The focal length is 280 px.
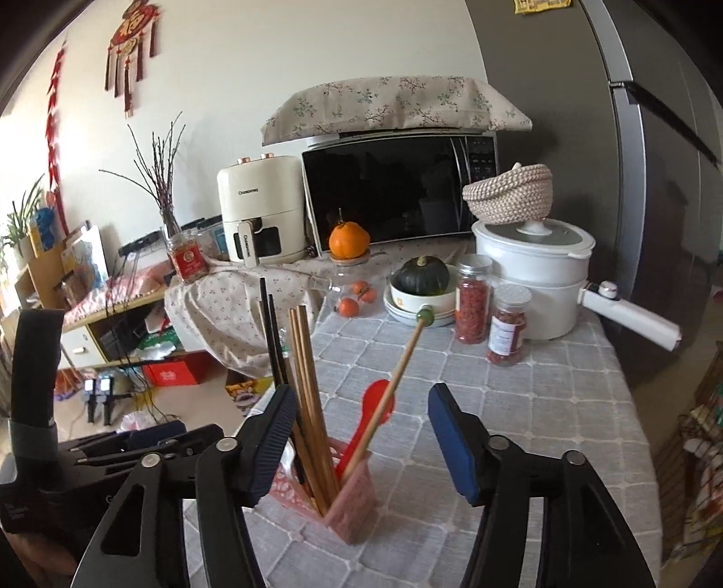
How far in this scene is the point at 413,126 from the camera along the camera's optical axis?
18.85 inches

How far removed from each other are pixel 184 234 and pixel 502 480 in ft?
2.921

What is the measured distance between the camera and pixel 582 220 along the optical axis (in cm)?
47.5

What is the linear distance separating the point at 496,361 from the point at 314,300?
44.1cm

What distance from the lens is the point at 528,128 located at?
0.425 m

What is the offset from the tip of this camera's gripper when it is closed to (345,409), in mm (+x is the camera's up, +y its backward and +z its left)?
(-92, -251, 26)

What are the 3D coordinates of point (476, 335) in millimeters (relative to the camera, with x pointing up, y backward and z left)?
(-30, -450, -194)

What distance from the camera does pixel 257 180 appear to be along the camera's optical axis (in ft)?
1.900

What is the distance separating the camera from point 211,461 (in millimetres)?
63

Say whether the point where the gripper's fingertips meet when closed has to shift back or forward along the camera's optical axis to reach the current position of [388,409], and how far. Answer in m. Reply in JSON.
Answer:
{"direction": "forward", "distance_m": 0.061}

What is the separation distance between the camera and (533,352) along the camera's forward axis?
405 millimetres

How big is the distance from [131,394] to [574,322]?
1.539 meters

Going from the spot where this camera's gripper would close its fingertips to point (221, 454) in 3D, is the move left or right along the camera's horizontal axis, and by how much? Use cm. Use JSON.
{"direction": "left", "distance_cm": 4.2}

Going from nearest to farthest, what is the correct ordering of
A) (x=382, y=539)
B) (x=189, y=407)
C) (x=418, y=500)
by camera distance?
(x=382, y=539) → (x=418, y=500) → (x=189, y=407)

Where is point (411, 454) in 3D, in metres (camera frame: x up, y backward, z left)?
(-0.162, -0.303, -0.058)

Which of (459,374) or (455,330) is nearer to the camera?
(459,374)

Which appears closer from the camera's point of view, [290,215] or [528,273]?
[528,273]

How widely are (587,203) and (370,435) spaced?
65.8cm

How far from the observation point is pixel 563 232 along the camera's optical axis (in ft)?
1.260

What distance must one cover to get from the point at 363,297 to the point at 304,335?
390mm

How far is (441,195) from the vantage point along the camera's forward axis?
0.577 meters

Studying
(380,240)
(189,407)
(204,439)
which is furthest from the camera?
(189,407)

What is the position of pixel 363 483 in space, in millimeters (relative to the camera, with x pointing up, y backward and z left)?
(-148, -219, 0)

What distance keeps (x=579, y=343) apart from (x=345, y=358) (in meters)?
0.429

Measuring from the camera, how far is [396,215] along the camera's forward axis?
59.9 centimetres

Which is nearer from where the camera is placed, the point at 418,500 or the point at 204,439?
the point at 204,439

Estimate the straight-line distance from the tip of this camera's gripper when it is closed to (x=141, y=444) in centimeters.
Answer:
16.9
